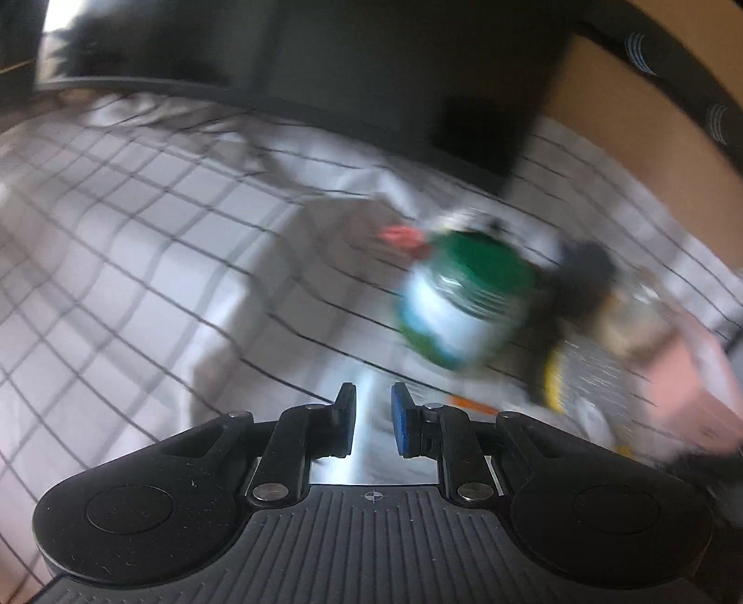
Before the grasp: does the green-lidded jar fit within a 2 inches grip aperture? Write 1 for yes and 0 for no. 0
I want to know how far the green-lidded jar is from the camera. [inches] 7.8 inches
